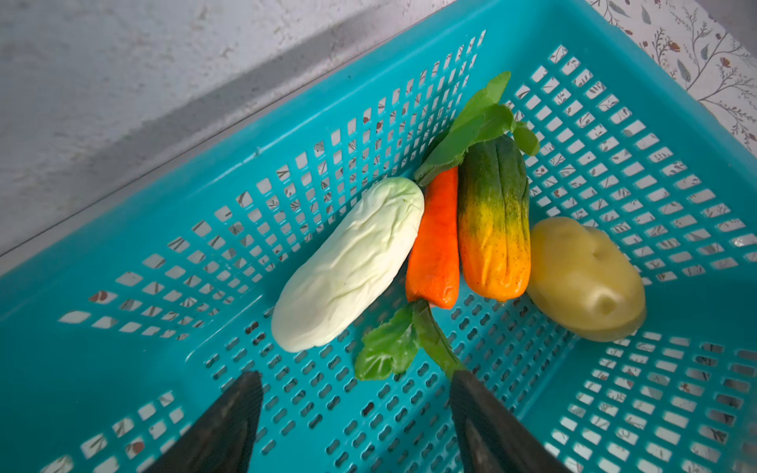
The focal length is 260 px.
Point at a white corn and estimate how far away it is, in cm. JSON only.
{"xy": [348, 266], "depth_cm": 16.4}
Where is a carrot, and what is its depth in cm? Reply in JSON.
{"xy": [437, 241], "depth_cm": 18.6}
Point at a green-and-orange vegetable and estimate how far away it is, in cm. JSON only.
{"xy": [493, 220], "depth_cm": 18.1}
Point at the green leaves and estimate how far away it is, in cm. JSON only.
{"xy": [387, 348], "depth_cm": 17.6}
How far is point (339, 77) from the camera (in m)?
0.120
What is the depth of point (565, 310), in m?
0.176
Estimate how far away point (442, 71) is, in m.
0.158
